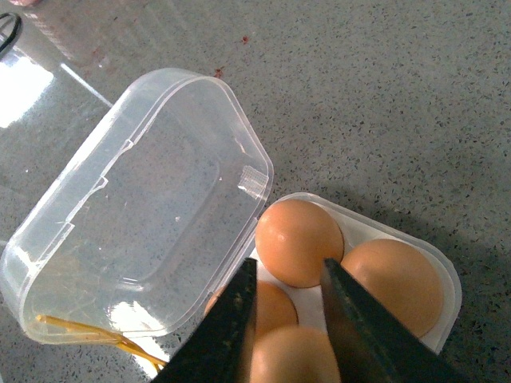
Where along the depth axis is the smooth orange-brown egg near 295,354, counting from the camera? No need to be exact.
around 10cm
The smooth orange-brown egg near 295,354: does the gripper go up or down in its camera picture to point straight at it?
down
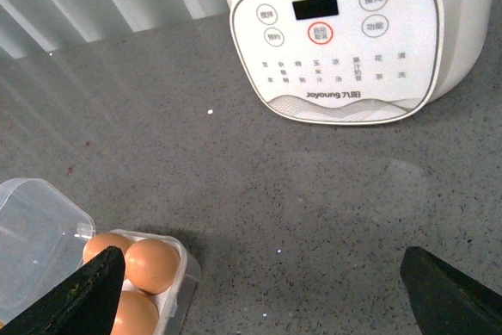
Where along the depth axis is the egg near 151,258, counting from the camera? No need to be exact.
around 26cm
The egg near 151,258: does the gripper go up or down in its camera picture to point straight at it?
down
